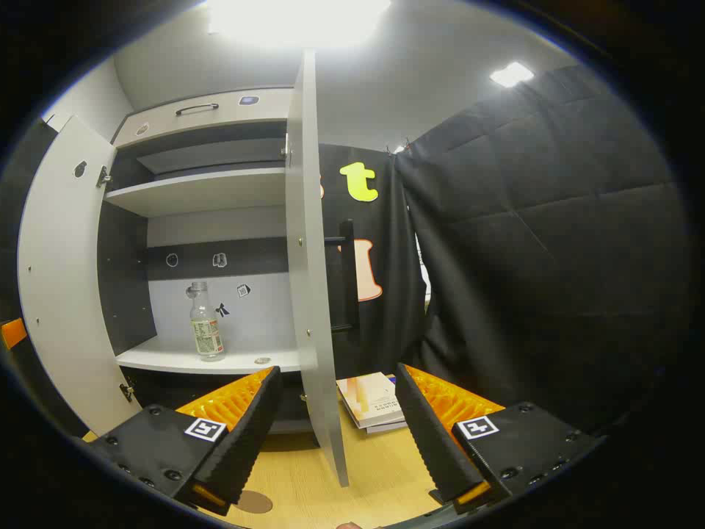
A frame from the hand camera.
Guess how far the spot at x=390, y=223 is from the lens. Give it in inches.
Roughly 47.4 in from the viewpoint.

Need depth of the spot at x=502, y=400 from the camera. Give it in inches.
24.6 in or so.

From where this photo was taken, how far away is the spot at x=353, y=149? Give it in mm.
Close to 1238 mm.

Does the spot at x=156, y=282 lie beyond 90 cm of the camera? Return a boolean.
false

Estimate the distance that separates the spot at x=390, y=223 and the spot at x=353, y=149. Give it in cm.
My estimate is 56.6 cm.

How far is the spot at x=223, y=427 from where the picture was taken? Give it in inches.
Its depth is about 2.3 in.

